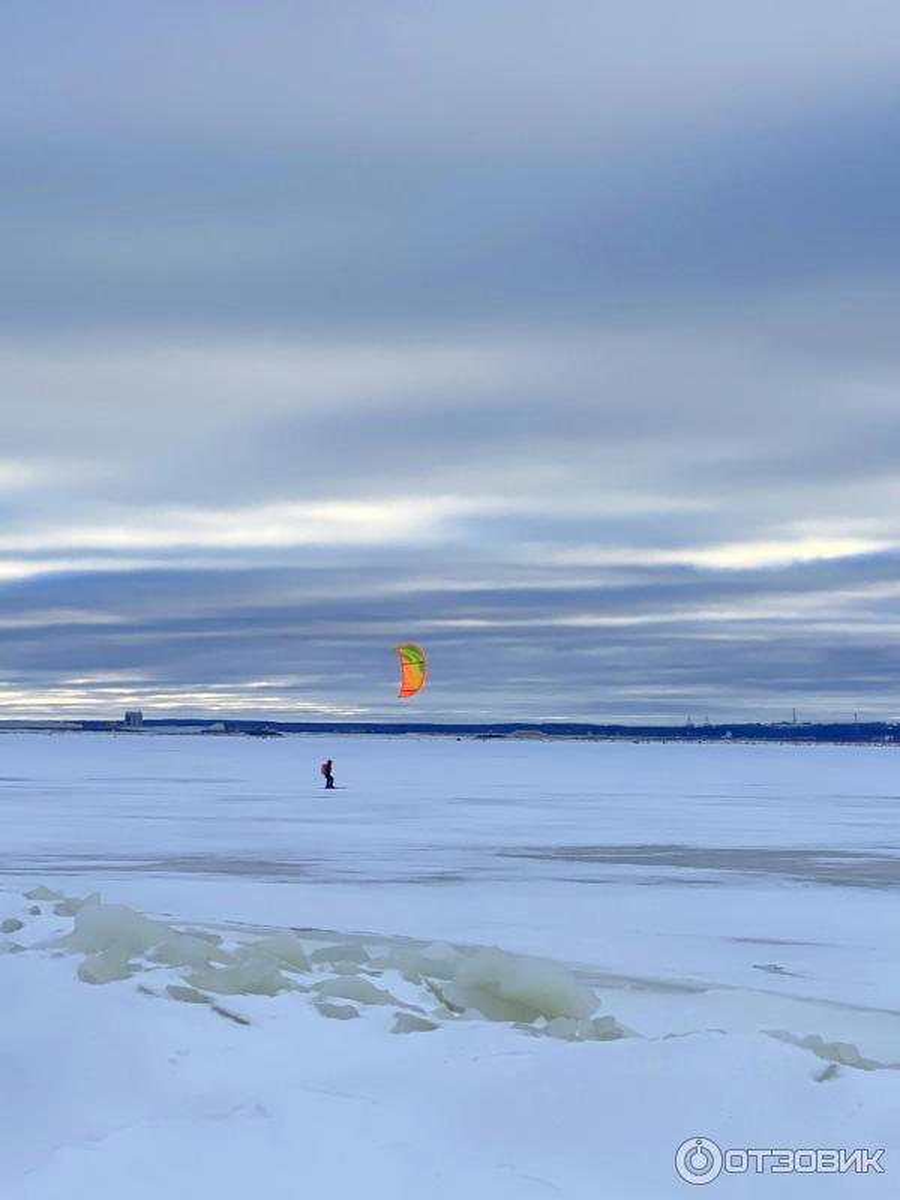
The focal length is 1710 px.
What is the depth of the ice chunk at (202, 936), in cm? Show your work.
Edge pixels: (186, 930), (222, 943)
Real size ~ 33.0 cm
Size in pixels = sqrt((222 - 186)**2 + (943 - 930)**2) = 38 px
Depth = focal length * real size / size in pixels = 1710 * 33.0 / 38 = 1485.0 cm
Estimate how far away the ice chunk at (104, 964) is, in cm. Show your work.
Edge pixels: (78, 977), (129, 960)
Real size ~ 38.2 cm
Size in pixels = sqrt((129 - 78)**2 + (977 - 960)**2) = 54 px
Depth = focal length * real size / size in pixels = 1710 * 38.2 / 54 = 1209.7 cm
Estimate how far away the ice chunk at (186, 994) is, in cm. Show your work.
Edge pixels: (166, 990), (210, 998)
Real size ~ 30.3 cm
Size in pixels = sqrt((210 - 166)**2 + (998 - 990)**2) = 45 px
Depth = focal length * real size / size in pixels = 1710 * 30.3 / 45 = 1151.4 cm
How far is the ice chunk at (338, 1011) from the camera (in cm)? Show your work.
Edge pixels: (314, 1007), (359, 1014)
Real size ~ 30.1 cm
Size in pixels = sqrt((359 - 314)**2 + (1014 - 1007)**2) = 46 px
Depth = focal length * real size / size in pixels = 1710 * 30.1 / 46 = 1118.9 cm
